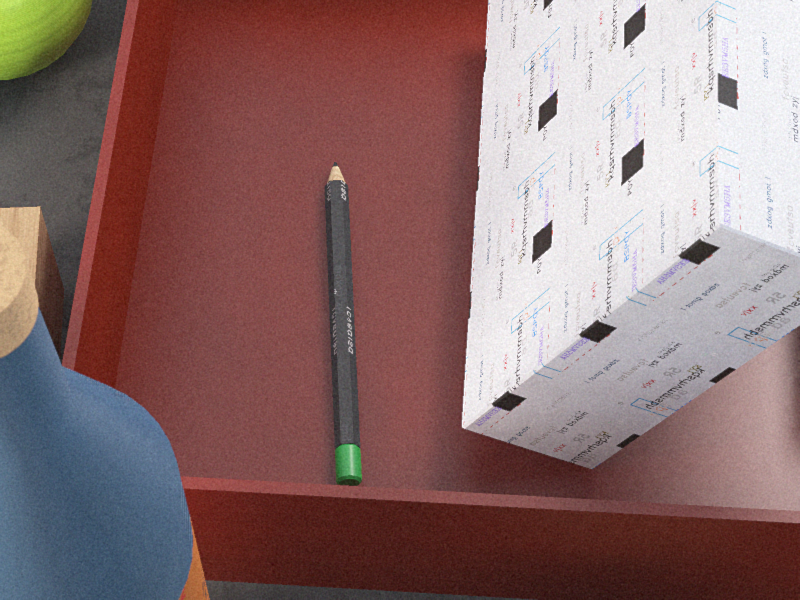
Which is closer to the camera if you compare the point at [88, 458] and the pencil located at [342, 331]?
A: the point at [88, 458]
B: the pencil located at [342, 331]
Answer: A
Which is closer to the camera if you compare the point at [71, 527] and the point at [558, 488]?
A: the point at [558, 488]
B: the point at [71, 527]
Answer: B
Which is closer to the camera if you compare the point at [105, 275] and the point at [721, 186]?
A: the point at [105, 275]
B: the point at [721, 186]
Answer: B
